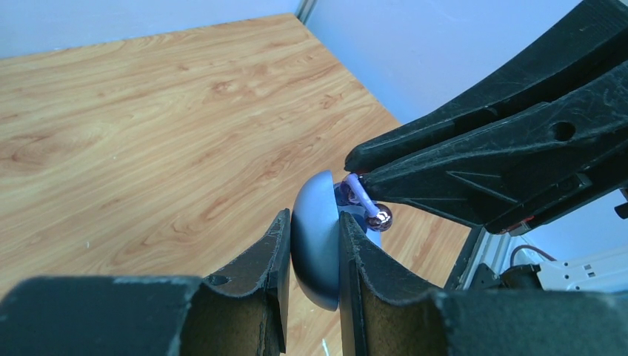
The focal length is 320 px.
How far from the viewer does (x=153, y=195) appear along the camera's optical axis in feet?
1.425

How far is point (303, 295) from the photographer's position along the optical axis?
18.05 inches

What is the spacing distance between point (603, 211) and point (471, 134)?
79.0cm

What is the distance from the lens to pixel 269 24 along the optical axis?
0.772 meters

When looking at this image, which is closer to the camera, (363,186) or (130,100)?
(363,186)

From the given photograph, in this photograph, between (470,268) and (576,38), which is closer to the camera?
(576,38)

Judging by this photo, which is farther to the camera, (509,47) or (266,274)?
(509,47)

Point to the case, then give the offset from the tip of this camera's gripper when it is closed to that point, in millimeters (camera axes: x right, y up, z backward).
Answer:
[317,241], offset (0, -7, 20)

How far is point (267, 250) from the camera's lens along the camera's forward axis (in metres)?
0.097

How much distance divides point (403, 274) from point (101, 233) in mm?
415

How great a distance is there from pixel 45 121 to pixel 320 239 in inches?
18.68

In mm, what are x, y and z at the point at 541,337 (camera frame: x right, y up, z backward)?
(21, -15, -31)

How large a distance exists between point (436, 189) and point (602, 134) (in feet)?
0.204

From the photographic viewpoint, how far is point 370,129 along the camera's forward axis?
0.742 meters

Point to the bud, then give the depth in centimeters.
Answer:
[381,217], 13.7 centimeters

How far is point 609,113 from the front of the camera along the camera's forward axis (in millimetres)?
114

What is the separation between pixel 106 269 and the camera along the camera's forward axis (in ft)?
1.198

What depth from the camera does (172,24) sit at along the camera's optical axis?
60.1 cm

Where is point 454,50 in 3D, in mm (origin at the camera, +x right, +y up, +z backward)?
(298, 289, -704)
